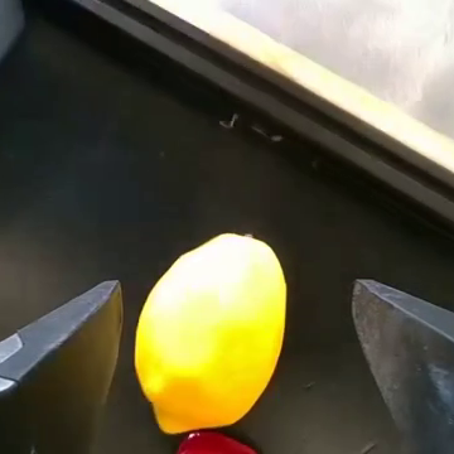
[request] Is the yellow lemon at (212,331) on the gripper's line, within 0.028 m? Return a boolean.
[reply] true
